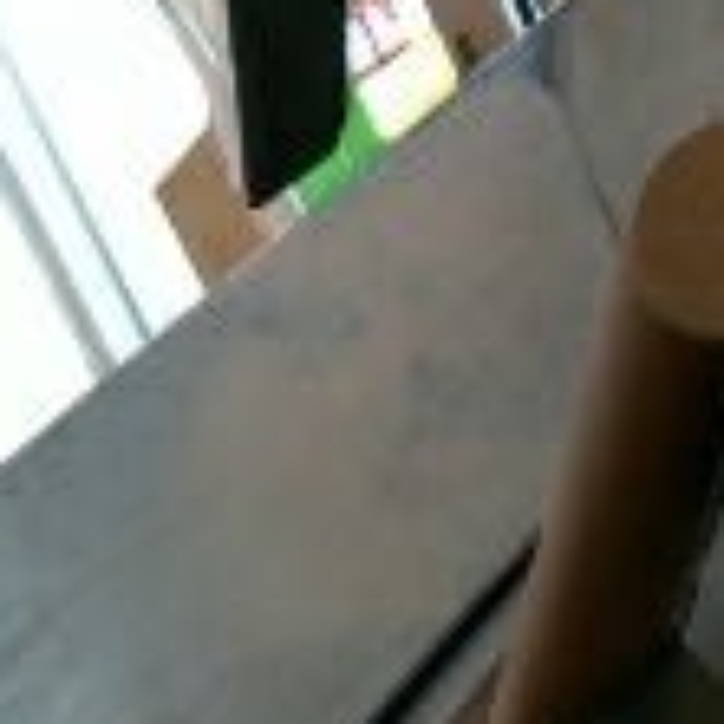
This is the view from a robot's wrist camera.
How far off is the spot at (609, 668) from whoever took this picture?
15.4 cm.
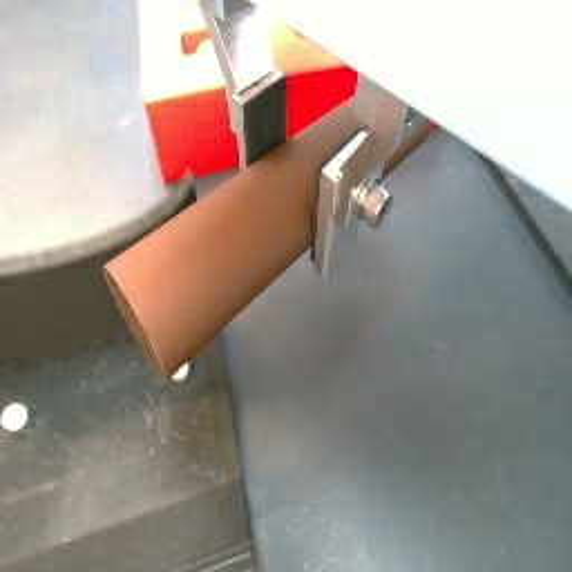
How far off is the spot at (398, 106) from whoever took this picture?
9.7 cm.
